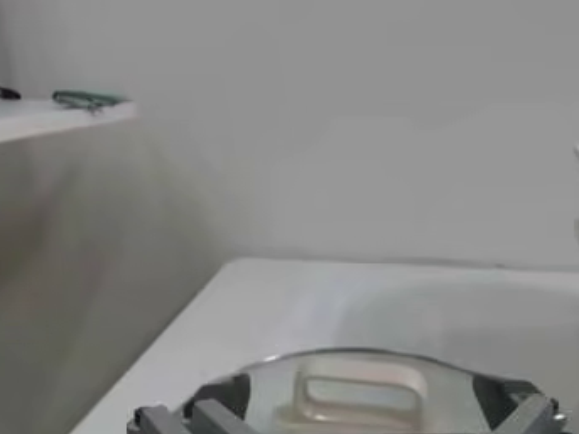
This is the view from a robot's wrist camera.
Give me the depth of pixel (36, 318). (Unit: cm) approx. 89.4 cm
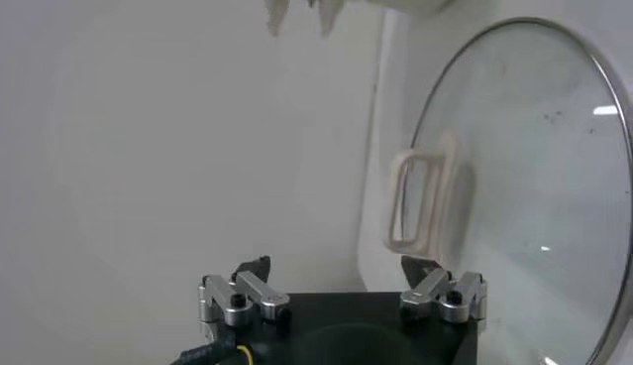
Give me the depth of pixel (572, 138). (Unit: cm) approx. 18.8 cm
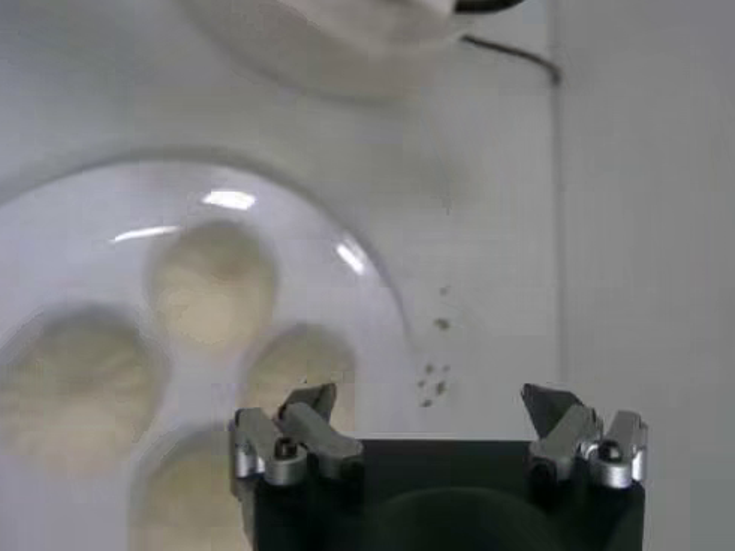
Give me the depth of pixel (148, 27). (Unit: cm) approx. 34.6 cm
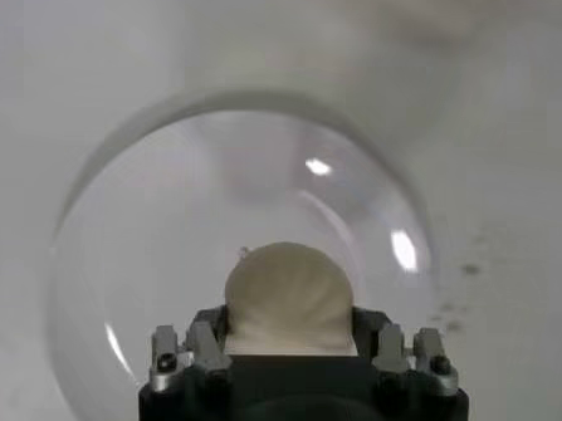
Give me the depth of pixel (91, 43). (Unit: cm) approx. 31.4 cm
